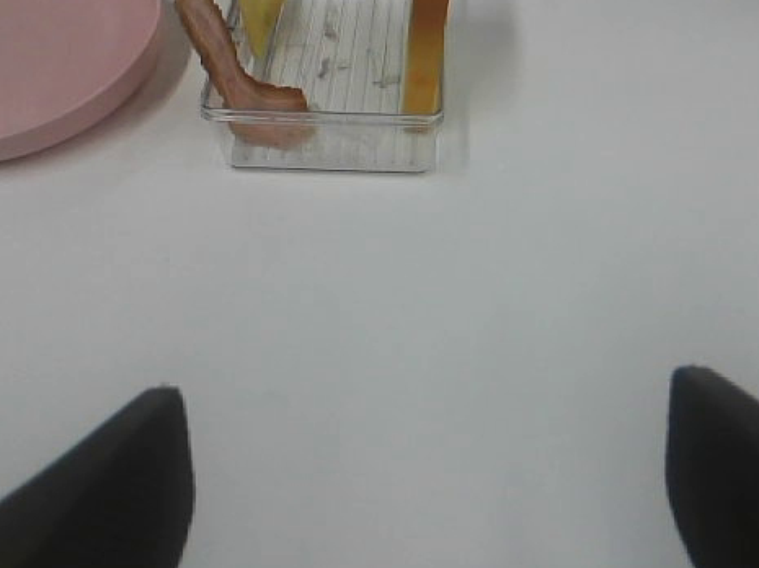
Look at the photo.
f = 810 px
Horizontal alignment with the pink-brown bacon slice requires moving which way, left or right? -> left
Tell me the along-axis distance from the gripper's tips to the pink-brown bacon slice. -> 347 millimeters
